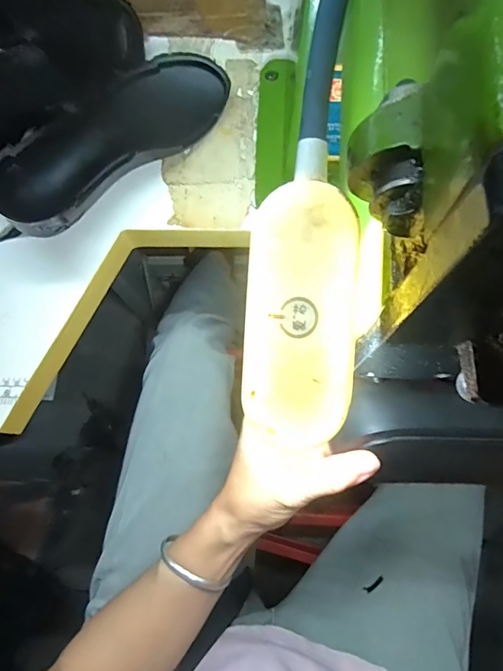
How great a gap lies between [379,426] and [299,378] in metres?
0.136

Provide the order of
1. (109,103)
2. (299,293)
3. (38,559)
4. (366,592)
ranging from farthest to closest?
(38,559) > (366,592) > (109,103) > (299,293)

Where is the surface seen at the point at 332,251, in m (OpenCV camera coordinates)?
(0.024, -0.025, 0.131)

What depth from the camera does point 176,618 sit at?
319 mm

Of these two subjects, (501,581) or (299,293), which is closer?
(299,293)

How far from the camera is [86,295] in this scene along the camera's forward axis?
0.451 metres

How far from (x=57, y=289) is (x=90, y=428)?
71.0cm

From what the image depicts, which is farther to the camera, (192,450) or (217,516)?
(192,450)

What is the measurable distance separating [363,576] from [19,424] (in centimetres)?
42.4

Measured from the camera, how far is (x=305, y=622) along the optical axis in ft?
1.619

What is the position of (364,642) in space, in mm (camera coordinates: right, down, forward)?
(125, 342, 468)

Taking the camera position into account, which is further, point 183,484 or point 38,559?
point 38,559

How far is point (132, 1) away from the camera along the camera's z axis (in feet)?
1.699

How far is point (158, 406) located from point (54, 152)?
275 millimetres

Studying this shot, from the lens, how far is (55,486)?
3.336 ft

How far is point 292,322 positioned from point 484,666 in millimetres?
1223

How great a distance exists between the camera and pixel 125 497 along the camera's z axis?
490 millimetres

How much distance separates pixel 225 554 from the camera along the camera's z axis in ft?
1.006

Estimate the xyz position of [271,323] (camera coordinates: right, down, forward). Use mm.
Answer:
(6, -3, 135)

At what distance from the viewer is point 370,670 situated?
42.8cm

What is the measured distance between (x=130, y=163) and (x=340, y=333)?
37.7 cm

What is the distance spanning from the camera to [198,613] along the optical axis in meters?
0.329

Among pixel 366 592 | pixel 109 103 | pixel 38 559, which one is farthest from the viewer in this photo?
pixel 38 559
